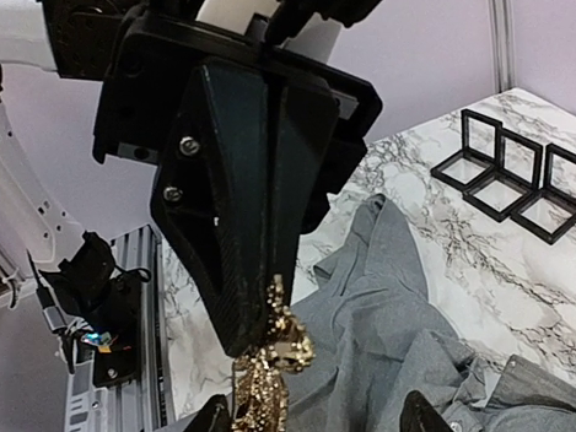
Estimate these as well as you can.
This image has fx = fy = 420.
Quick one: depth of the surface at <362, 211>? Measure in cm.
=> 48.6 centimeters.
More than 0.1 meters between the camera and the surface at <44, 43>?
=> Yes.
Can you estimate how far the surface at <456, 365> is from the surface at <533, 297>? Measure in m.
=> 0.144 meters.
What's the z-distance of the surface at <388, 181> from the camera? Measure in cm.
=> 59.3 centimeters.
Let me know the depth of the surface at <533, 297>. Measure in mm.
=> 372 millimeters.
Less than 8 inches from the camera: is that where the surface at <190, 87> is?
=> Yes.
